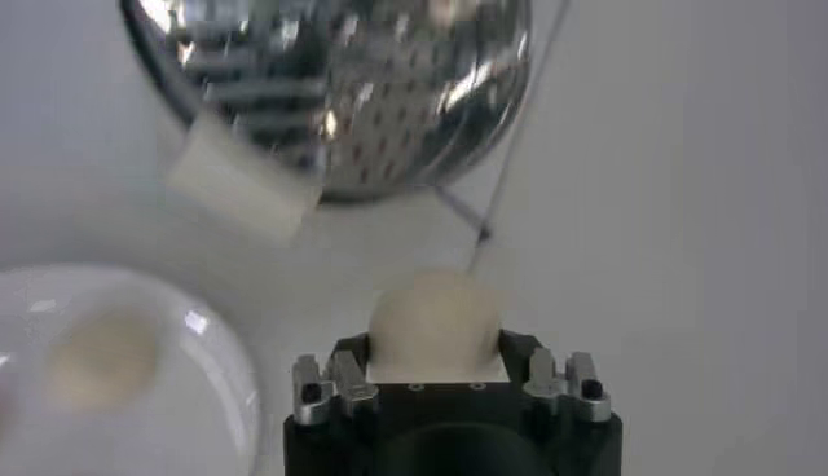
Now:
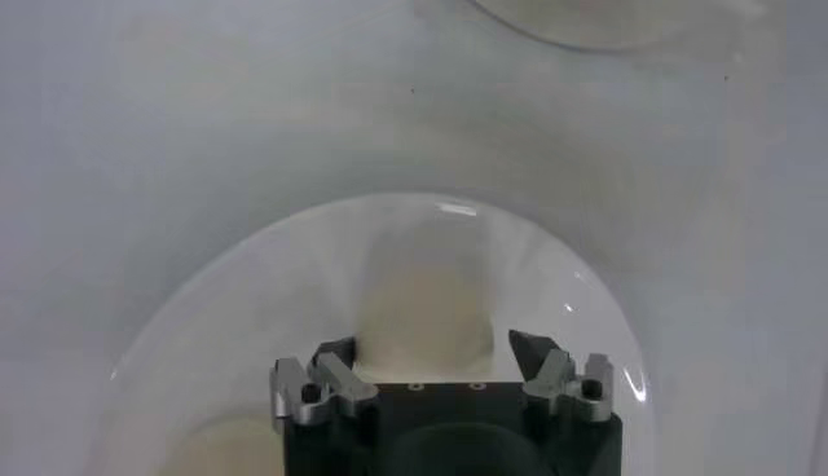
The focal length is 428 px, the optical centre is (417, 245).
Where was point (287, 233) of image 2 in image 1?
[17, 275]
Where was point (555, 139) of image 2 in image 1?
[240, 251]
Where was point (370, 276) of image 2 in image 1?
[76, 310]
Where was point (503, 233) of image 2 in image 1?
[174, 301]
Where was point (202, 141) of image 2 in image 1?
out of view
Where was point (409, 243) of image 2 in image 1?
[108, 296]
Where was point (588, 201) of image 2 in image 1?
[254, 291]
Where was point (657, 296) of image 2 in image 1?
[291, 359]
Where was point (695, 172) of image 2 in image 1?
[335, 287]
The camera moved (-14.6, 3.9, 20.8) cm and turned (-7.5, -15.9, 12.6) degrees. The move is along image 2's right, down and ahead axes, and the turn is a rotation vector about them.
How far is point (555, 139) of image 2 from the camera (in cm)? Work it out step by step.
Match in image 1: (240, 251)
Lens distortion: small
Without the rotation = (240, 251) rotated by (7.5, 15.9, -12.6) degrees = (366, 220)
Parallax in x = 366 − 555 = -189 px
Pixels from centre = 366 − 417 = -51 px
Depth = (focal length × move right − pixels from centre × move ahead) ÷ parallax = (428 × (-14.6) − (-51) × 20.8) ÷ (-189) = (-6248.8 − (-1060.8)) ÷ (-189) = -5188 ÷ (-189) = 27.4 cm
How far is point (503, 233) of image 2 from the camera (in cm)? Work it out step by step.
Match in image 1: (174, 301)
Lens distortion: small
Without the rotation = (174, 301) rotated by (7.5, 15.9, -12.6) degrees = (324, 275)
Parallax in x = 324 − 503 = -179 px
Pixels from centre = 324 − 417 = -93 px
Depth = (focal length × move right − pixels from centre × move ahead) ÷ parallax = (428 × (-14.6) − (-93) × 20.8) ÷ (-179) = (-6248.8 − (-1934.4)) ÷ (-179) = -4314.4 ÷ (-179) = 24.1 cm
